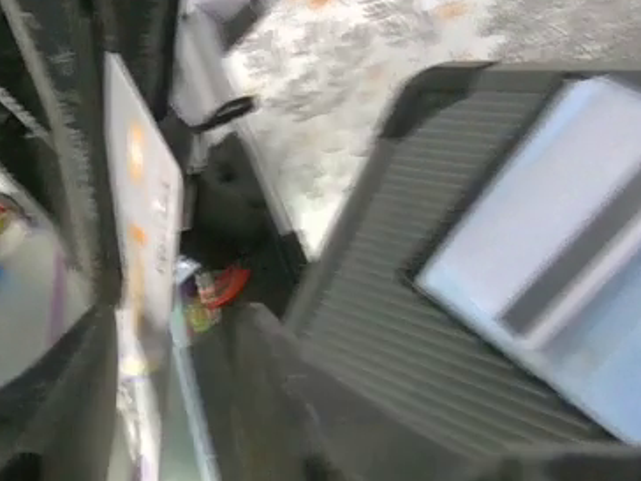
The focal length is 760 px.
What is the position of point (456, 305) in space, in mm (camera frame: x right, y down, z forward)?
(48, 24, 292)

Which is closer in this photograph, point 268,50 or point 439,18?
point 439,18

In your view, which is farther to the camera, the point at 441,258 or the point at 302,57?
the point at 302,57

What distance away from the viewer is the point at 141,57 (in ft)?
0.550

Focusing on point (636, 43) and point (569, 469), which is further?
point (636, 43)

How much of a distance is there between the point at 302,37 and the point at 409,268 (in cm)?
35.4

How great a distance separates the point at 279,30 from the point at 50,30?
50.5 cm

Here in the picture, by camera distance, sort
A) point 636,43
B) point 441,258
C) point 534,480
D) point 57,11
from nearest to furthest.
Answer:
point 534,480 < point 57,11 < point 441,258 < point 636,43

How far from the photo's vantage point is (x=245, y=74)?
0.651 m

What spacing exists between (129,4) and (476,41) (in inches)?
14.35

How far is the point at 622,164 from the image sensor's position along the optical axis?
27.6cm

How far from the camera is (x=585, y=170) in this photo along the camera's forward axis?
283 millimetres

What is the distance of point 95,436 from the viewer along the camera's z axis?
100 mm

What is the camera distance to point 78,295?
0.687 m

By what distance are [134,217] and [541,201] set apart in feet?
0.595

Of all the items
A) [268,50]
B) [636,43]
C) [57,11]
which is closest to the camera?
[57,11]

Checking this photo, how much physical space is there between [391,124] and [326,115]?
0.202 m

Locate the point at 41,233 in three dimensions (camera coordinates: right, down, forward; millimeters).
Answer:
(-301, -7, 785)

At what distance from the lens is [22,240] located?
81.1 cm

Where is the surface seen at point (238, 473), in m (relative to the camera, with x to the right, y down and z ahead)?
(-0.052, 0.145, 0.476)

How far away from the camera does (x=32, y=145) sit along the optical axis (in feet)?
0.655

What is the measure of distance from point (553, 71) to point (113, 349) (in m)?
0.257

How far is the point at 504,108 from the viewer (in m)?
0.332
